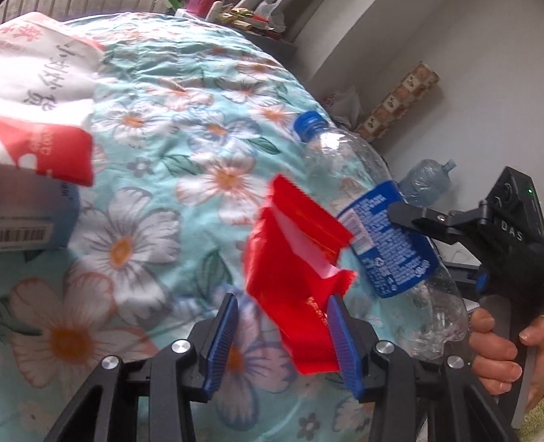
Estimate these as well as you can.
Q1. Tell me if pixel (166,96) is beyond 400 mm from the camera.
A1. No

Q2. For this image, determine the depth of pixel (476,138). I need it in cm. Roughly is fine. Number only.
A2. 108

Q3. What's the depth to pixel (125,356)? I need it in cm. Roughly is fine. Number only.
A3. 8

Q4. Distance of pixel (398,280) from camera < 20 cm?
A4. Yes

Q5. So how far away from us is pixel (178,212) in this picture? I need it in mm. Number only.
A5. 133

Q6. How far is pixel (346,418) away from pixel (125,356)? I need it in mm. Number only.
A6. 134

